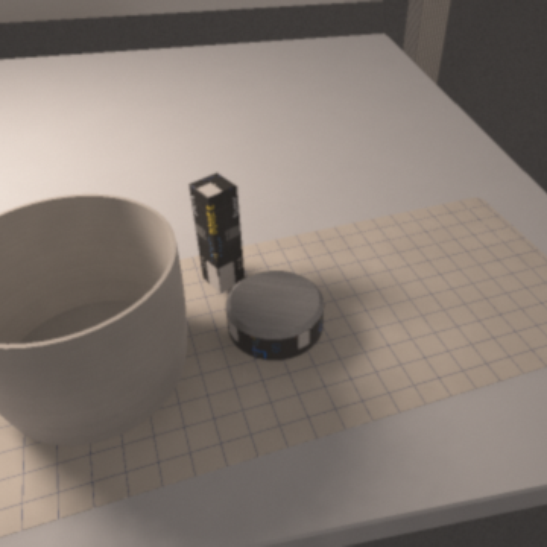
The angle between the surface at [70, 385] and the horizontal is 88°.
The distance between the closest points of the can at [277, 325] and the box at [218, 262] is 0.03 m.
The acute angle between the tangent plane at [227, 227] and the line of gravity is 0°.
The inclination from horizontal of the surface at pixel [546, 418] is 0°.
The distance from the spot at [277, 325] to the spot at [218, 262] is 0.10 m.
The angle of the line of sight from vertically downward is 49°.
